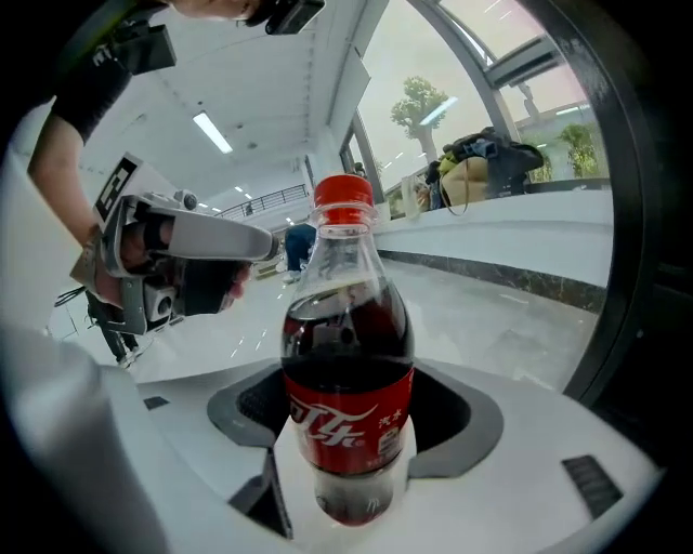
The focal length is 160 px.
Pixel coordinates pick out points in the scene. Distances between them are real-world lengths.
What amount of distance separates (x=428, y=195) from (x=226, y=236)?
3.633 feet

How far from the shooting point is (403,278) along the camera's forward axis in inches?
42.28

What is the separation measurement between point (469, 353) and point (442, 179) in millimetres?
836

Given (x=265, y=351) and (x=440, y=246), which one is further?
(x=440, y=246)

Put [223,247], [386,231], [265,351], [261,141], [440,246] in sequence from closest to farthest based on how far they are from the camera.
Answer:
1. [223,247]
2. [265,351]
3. [440,246]
4. [386,231]
5. [261,141]

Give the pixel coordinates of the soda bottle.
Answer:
(349, 358)

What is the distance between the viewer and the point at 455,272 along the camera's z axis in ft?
2.88

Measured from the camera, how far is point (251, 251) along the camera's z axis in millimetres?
114

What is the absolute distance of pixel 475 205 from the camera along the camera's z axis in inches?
24.35

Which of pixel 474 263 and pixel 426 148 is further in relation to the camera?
pixel 426 148

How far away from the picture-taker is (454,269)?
0.89 metres

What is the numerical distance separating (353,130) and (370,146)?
0.42m

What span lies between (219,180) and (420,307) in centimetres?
469.3

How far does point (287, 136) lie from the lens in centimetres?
272.9

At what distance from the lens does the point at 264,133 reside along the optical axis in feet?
7.91

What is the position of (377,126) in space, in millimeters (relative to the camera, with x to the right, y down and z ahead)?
(358, -1796, 1511)

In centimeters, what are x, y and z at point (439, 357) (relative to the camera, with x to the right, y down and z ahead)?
(25.9, 22.7, 39.8)

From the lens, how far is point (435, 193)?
842 mm
